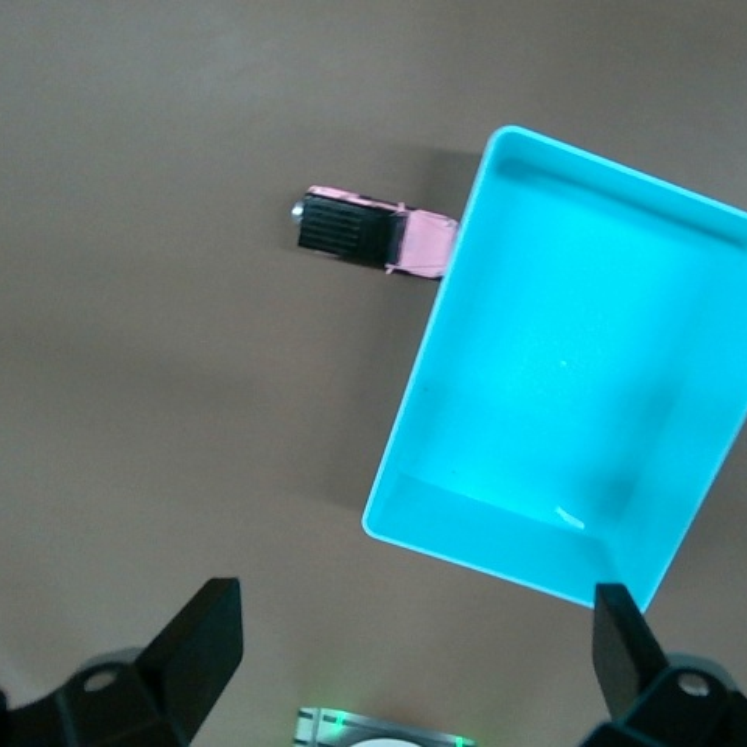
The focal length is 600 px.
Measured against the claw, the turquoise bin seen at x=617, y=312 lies right.
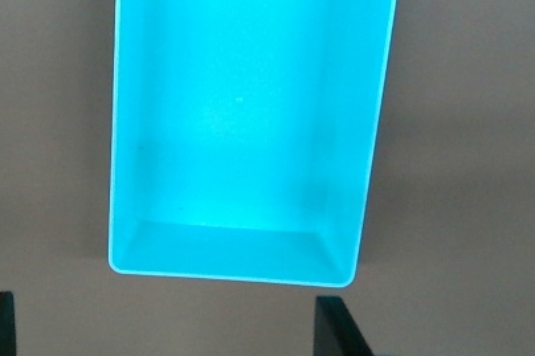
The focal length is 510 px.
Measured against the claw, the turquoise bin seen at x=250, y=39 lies right.
